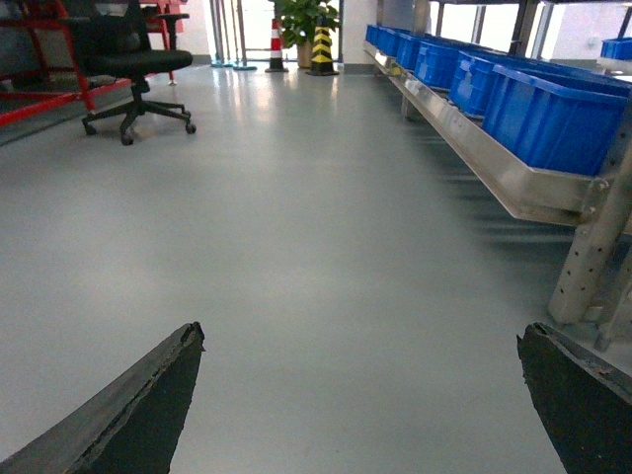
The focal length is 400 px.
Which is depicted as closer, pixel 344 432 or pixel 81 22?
pixel 344 432

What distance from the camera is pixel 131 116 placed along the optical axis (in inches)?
86.91

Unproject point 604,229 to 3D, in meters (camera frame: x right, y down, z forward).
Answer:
(0.557, -0.031, 0.777)

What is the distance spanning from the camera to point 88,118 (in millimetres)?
2250

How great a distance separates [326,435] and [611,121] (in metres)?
0.80

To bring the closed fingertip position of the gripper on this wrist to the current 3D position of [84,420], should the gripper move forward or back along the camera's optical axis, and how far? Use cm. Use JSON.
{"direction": "back", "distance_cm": 3.2}

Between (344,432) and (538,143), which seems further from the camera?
(538,143)

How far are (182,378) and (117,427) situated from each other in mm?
21

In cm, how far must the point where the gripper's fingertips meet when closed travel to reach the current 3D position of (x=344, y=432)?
67.3

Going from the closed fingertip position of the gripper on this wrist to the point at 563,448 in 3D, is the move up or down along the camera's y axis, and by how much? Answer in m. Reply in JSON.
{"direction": "down", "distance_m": 0.021}

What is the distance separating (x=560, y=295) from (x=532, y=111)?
0.42 meters

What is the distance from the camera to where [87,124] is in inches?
88.80

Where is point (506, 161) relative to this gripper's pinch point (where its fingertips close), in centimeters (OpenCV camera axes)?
(39.6, -20.9, 77.2)

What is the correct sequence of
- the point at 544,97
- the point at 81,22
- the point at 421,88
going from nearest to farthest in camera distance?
the point at 544,97 < the point at 421,88 < the point at 81,22

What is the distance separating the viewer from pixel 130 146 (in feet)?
6.92

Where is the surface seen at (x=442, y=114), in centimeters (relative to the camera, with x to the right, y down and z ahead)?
(40.0, -43.9, 131.9)

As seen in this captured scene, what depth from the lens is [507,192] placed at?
2.823 ft

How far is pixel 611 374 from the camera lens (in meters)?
0.08

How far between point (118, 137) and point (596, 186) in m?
2.32

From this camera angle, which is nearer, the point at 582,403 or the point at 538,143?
the point at 582,403

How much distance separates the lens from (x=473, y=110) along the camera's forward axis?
1230 mm

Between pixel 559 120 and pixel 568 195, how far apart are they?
0.15m

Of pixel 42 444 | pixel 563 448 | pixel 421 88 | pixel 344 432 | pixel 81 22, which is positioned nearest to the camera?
pixel 42 444

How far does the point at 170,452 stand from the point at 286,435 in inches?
26.42

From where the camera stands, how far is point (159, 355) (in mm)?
85

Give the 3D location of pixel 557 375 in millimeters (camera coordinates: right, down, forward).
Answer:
(50, 28, 84)

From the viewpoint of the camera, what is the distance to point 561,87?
0.75m
